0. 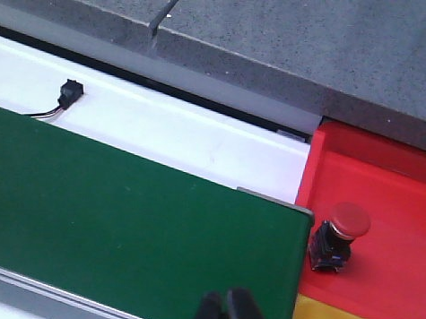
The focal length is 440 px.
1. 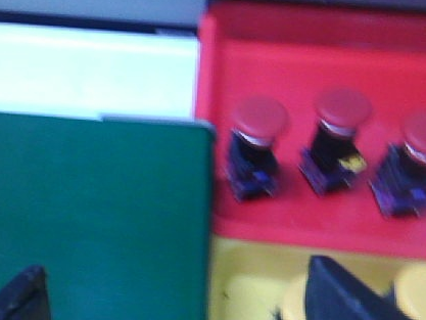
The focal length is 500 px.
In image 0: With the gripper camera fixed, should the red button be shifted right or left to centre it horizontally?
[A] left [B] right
[A] left

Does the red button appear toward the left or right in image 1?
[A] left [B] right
[B] right

